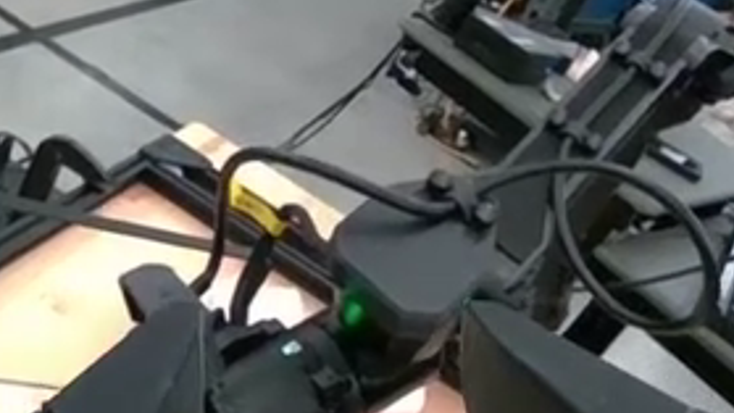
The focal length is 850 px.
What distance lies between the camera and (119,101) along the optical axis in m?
2.791

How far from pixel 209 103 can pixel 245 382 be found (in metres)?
2.789

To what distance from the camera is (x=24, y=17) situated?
9.625ft

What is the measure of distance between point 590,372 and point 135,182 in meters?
0.767

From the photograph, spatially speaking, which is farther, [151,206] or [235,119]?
[235,119]

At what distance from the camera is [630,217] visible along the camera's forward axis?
45.59 inches

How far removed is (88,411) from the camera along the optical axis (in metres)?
0.072

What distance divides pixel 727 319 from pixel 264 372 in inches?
31.43

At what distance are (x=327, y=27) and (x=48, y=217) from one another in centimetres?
392.1

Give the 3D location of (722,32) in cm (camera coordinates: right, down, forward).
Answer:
(22.9, -11.4, 58.5)

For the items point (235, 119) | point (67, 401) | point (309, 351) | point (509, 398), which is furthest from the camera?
point (235, 119)

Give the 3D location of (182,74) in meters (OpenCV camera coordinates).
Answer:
(-0.706, -0.501, 3.167)

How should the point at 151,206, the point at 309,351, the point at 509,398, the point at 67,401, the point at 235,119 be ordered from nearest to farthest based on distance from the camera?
the point at 67,401 → the point at 509,398 → the point at 309,351 → the point at 151,206 → the point at 235,119

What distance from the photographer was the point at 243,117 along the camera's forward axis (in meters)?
3.150

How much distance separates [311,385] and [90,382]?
33.8cm

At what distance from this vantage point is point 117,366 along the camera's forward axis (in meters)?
0.081

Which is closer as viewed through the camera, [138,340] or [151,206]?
[138,340]

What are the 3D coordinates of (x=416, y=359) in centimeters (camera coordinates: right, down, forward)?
(2.3, 7.4, 42.6)

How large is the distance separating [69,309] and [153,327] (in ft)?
1.897

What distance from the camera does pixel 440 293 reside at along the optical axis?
39.3 centimetres

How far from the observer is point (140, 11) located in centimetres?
347.3

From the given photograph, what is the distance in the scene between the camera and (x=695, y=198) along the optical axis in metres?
1.232
